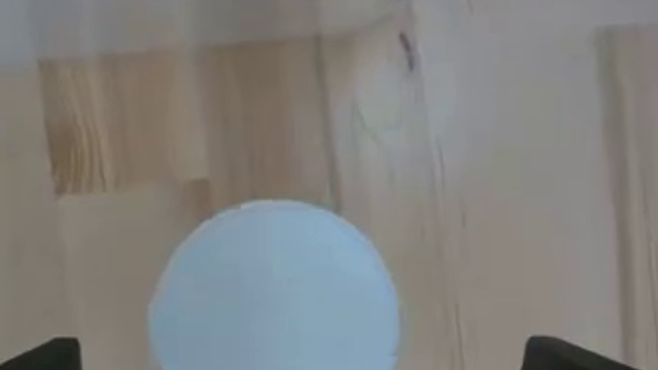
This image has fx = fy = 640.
Depth estimate for point (586, 235), please.

194mm

Give an estimate of the distance between point (314, 36) and point (353, 118).

25mm

If I'm looking through this camera, how far away is point (314, 36)?

182mm

I'd like the distance from the camera to point (508, 214).

190mm

